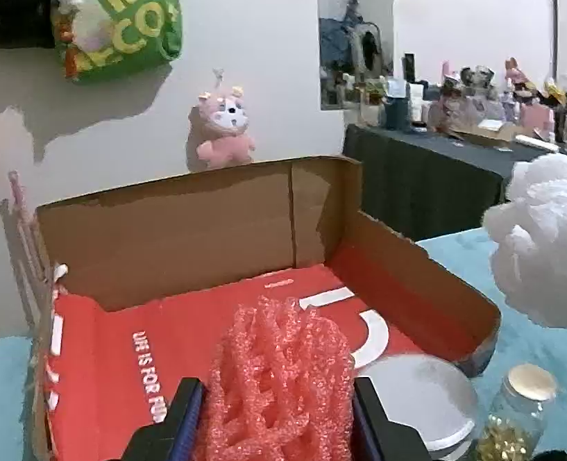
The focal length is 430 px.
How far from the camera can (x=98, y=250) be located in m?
0.42

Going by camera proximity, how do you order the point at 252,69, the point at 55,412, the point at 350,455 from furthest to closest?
the point at 252,69
the point at 55,412
the point at 350,455

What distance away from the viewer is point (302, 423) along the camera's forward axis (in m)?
0.09

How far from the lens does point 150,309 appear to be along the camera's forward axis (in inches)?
17.84

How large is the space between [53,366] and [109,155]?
0.96 metres

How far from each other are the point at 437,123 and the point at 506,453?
49.64 inches

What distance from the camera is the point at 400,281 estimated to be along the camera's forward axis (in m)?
0.44

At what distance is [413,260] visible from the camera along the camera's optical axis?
415 millimetres

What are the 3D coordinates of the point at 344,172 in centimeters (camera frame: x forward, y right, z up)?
(50.4, 7.2, 7.0)

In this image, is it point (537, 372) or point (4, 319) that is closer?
point (537, 372)

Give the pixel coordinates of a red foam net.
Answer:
(277, 435)

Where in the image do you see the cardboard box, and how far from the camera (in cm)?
(208, 227), 47.0 cm

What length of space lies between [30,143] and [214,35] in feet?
1.99

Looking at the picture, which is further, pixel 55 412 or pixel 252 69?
pixel 252 69

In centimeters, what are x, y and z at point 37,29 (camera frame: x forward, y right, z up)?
(83.8, -58.8, 51.0)

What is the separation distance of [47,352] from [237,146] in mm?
969

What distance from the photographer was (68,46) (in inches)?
34.51

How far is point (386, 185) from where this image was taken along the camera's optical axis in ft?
4.13

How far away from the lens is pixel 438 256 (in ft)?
1.86
